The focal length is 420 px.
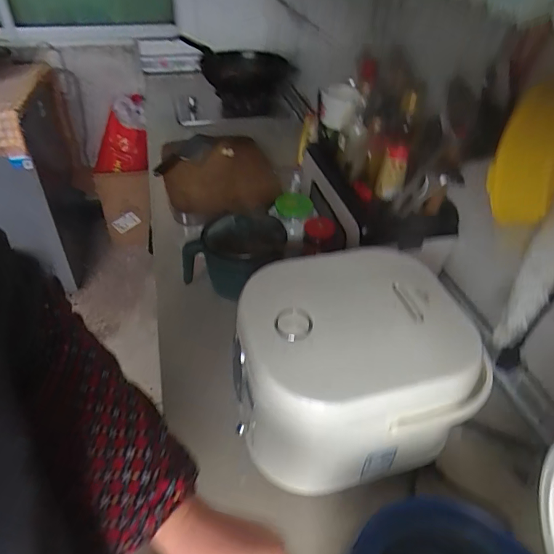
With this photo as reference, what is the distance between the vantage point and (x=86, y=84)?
1969 millimetres

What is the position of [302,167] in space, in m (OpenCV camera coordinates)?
(0.064, -0.273, 1.051)

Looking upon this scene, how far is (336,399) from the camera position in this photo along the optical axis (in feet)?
1.49

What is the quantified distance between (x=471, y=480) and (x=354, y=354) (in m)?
0.31

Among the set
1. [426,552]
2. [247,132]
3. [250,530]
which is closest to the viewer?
[250,530]

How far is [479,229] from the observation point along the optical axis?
2.561 feet

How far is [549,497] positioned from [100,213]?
7.187 ft

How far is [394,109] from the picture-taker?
2.662 ft

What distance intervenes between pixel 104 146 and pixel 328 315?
5.976 ft

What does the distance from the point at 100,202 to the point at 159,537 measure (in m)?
2.12

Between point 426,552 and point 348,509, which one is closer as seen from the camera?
point 426,552

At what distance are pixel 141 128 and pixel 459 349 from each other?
1.65 metres

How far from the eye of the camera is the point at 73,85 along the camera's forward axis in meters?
1.95

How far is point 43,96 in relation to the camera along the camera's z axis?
1.87m

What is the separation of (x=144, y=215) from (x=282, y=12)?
108.0cm

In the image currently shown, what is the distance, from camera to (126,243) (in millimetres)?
2164

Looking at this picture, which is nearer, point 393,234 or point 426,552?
point 426,552

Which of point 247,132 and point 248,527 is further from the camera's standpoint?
point 247,132

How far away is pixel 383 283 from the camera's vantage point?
593 millimetres

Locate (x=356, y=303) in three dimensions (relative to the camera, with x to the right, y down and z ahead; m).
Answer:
(0.106, 0.036, 0.567)

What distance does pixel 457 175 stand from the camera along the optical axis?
69.9 centimetres

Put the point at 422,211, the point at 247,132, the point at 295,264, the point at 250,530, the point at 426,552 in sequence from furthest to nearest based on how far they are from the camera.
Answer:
1. the point at 247,132
2. the point at 422,211
3. the point at 295,264
4. the point at 426,552
5. the point at 250,530

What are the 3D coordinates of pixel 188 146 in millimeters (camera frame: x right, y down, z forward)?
(-274, -404, 1311)
